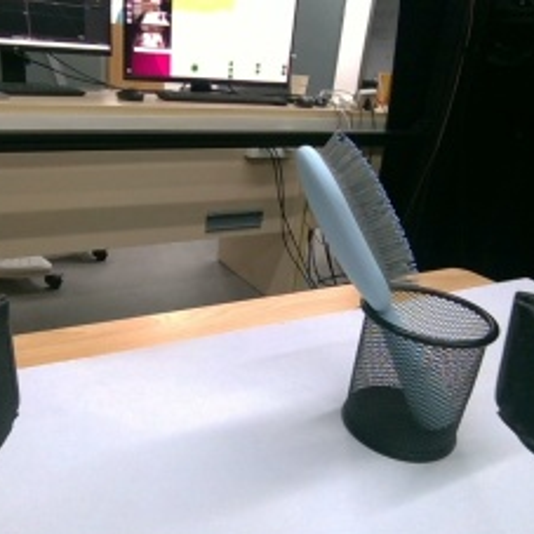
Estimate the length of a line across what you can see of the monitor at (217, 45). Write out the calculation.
Physical span: about 59.9 cm
Opposite edges: (123, 45), (290, 45)
Span in pixels = 290 - 123 = 167 px
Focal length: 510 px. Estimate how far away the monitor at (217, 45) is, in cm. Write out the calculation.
Distance from the camera = focal length * physical span / span in pixels = 510 * 59.9 / 167 = 182.9 cm
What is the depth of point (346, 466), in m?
0.346
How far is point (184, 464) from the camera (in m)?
0.340
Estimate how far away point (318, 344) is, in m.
0.497
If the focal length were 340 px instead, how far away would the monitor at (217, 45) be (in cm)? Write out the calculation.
Distance from the camera = focal length * physical span / span in pixels = 340 * 59.9 / 167 = 122.0 cm
